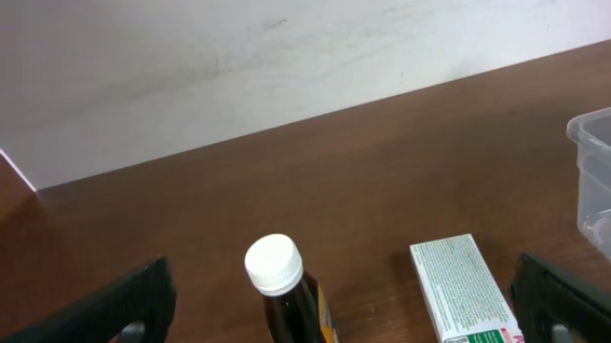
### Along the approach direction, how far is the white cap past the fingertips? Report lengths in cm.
6.2 centimetres.

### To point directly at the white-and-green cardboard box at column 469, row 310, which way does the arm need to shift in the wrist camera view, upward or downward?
Down.

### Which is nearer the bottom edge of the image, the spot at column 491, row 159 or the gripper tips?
The gripper tips.

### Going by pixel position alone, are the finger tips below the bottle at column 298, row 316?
No.

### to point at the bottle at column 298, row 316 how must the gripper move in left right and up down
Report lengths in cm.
Left 2.5 centimetres, then down 9.0 centimetres.

